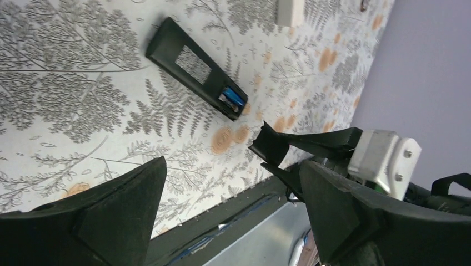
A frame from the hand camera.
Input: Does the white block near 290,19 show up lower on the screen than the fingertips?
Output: no
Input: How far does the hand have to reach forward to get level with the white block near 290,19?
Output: 226 mm
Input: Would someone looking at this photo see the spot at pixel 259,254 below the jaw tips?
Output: yes
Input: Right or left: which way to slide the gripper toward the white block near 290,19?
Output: right
